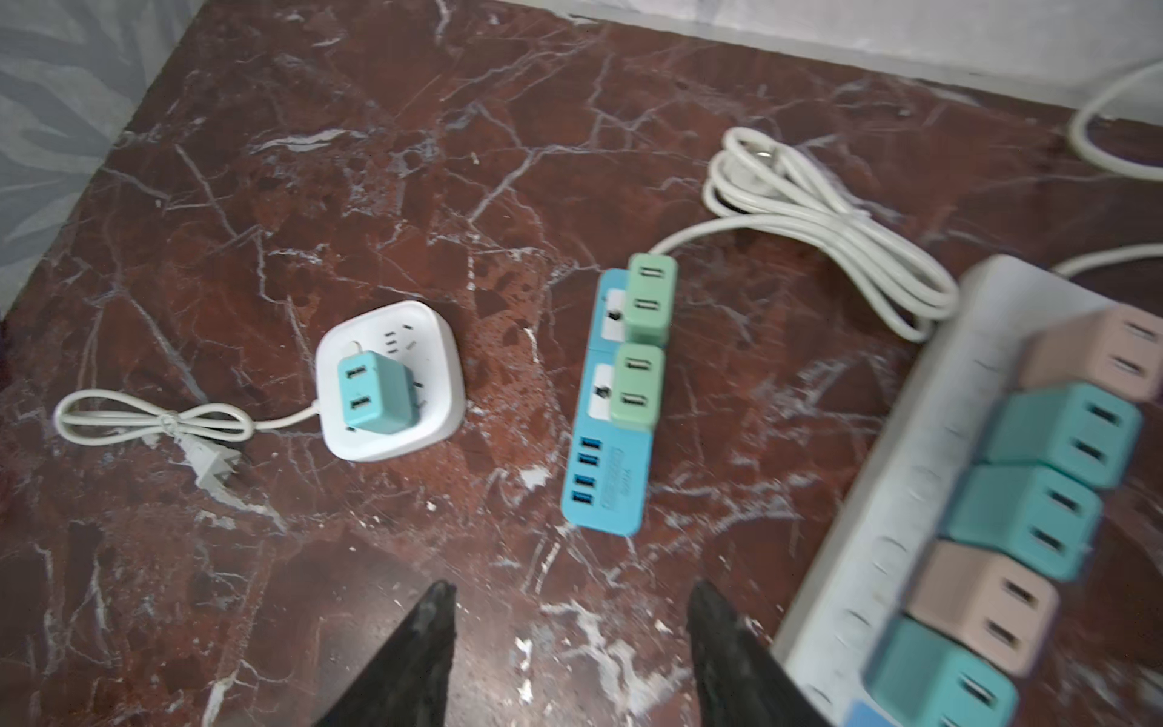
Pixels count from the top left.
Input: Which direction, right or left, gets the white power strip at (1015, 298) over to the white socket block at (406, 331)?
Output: left
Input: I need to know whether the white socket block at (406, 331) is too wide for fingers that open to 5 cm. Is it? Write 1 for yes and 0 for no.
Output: 1
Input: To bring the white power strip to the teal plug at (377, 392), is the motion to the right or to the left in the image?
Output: left
